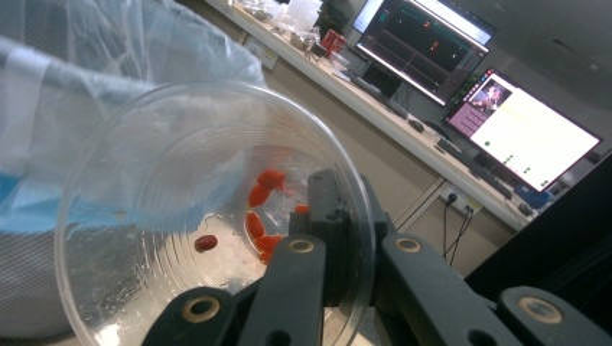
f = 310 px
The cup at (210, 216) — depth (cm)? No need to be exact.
17 cm
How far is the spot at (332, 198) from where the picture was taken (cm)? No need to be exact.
9 cm
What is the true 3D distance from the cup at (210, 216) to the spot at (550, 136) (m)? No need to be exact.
1.75 m
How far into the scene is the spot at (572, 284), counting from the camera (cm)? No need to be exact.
99 cm
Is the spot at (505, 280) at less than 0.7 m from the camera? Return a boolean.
false
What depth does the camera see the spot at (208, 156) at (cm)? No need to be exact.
15 cm
